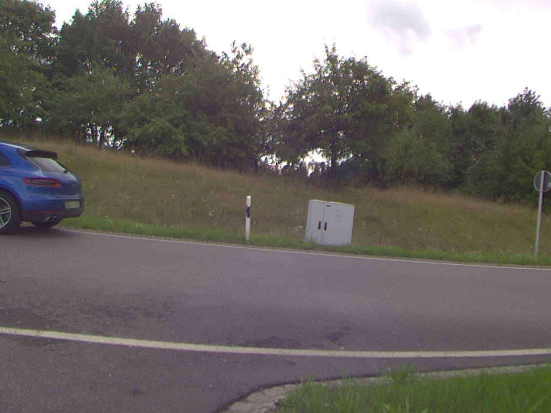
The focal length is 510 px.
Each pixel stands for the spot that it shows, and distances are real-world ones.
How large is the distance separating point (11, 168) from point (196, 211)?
8047mm

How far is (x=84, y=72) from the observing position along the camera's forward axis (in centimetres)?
3562

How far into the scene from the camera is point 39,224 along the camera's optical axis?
8.61 metres

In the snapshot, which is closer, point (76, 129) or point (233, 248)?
point (233, 248)

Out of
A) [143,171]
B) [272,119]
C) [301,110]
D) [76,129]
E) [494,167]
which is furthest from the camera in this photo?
[76,129]

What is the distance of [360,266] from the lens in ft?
32.2

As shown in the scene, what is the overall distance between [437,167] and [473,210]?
8137mm

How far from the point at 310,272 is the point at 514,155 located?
2681 centimetres

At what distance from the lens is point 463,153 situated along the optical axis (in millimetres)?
44324

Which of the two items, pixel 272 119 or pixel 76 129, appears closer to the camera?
pixel 272 119

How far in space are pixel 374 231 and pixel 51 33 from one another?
3219 centimetres

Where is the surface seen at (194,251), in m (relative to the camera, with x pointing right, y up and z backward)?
(-1.49, -0.79, -9.42)

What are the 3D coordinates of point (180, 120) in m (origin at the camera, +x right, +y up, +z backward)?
(-4.66, 4.05, -24.66)

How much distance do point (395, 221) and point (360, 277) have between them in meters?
10.6

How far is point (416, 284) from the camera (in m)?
8.62

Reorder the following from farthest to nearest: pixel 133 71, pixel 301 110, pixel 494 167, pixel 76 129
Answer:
1. pixel 133 71
2. pixel 76 129
3. pixel 494 167
4. pixel 301 110

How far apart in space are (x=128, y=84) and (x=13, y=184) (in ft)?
86.4

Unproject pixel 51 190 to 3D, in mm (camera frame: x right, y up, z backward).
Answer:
(-3807, 271, -8656)

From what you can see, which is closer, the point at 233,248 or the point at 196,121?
the point at 233,248

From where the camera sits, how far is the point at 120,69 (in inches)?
1654

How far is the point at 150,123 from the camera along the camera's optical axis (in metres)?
26.7

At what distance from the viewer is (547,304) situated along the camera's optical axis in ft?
26.8

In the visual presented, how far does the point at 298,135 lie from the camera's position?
22491 millimetres
